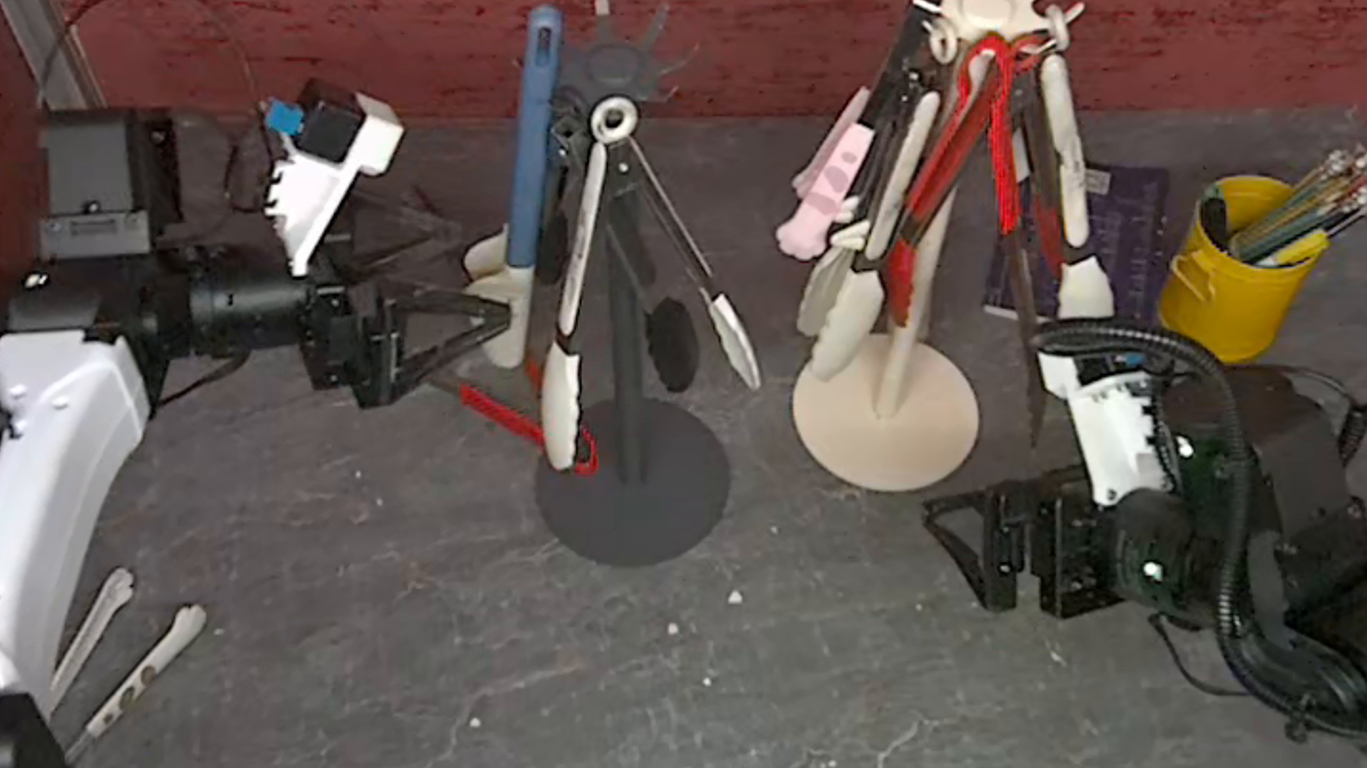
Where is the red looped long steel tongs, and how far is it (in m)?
(1013, 61), 0.723 m
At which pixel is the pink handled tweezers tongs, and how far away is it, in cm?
(824, 193), 80.0 cm
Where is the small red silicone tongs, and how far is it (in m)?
(998, 54), 0.704 m
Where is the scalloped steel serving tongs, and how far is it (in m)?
(845, 286), 0.822 m
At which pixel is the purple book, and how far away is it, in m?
(1131, 216), 1.160 m
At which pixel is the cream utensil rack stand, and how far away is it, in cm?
(885, 416), 103.8 cm
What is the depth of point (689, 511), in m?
0.998
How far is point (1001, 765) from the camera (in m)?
0.882
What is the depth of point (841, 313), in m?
0.830
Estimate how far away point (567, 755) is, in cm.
88.7
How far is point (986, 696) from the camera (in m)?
0.908
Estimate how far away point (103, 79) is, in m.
1.234
